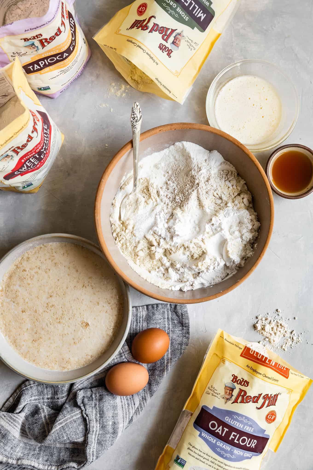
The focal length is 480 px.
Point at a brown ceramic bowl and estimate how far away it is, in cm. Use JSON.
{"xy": [158, 145], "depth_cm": 63.7}
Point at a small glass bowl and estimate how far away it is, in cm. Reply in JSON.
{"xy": [279, 87], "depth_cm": 69.0}
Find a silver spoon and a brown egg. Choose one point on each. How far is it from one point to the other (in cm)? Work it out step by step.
Silver spoon: at (133, 195), depth ≈ 62.8 cm
Brown egg: at (126, 379), depth ≈ 64.1 cm
Gap across the image ≈ 24.6 cm
Depth gap = 64.1 - 62.8 = 1.3 cm
Total distance = sqrt(gap across the image^2 + depth gap^2) = sqrt(24.6^2 + 1.3^2) = 24.6 cm
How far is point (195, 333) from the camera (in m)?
0.70
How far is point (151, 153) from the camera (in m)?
0.65
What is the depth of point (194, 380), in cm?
69.6
